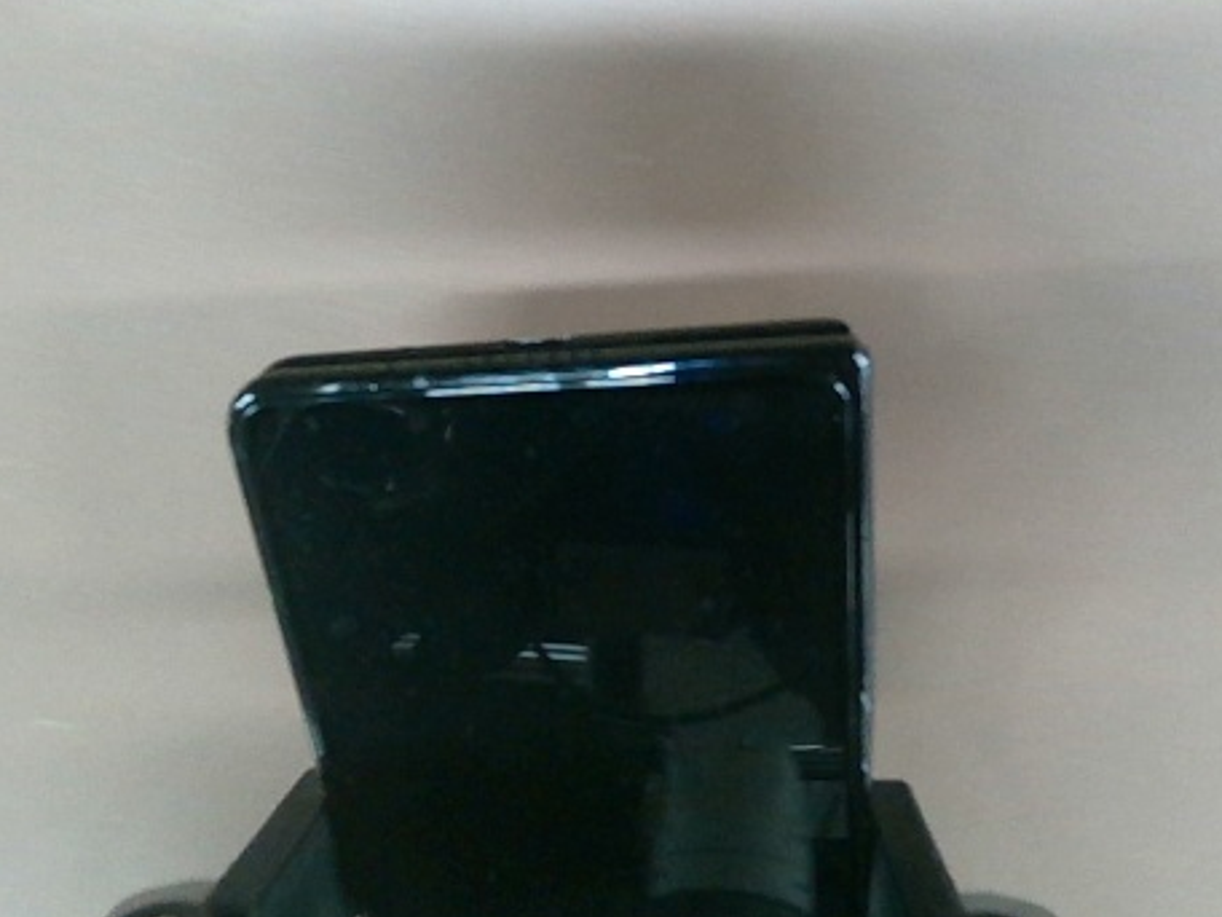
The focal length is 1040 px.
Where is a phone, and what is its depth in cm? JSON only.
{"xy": [566, 567], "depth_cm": 12.0}
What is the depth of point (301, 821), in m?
0.135
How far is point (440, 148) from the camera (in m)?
0.168
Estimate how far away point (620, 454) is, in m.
0.115
